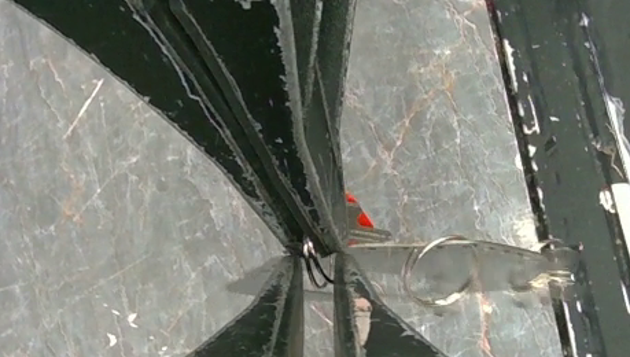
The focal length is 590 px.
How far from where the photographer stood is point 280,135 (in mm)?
113

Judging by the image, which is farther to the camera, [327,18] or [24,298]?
[24,298]

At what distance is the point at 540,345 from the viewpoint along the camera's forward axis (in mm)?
388

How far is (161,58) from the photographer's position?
0.328 ft

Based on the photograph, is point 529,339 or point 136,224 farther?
point 136,224

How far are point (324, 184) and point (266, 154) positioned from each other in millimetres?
20

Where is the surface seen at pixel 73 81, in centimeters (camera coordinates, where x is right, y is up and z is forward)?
(-24.4, 9.7, 60.3)

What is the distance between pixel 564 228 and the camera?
407 millimetres

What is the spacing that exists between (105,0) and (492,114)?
15.62 inches

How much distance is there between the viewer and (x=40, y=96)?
612 mm

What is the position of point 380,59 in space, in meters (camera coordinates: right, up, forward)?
(0.055, 0.099, 0.496)

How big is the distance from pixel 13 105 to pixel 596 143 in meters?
0.556

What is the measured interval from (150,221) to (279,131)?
1.422ft

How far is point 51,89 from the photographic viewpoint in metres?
0.610

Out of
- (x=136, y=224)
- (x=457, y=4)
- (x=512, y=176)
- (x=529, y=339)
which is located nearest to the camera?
(x=529, y=339)

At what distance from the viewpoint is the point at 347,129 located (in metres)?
0.486

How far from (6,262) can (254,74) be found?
54.4cm

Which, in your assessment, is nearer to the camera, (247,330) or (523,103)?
(247,330)

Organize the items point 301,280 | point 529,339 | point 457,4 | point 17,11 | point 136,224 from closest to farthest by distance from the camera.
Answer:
point 301,280 < point 529,339 < point 457,4 < point 136,224 < point 17,11

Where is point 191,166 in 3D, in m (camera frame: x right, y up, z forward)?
(-0.108, 0.010, 0.523)

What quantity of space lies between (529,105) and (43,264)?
442mm

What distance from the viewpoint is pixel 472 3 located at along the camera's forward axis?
484 mm

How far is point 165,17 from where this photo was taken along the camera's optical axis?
9.4 centimetres
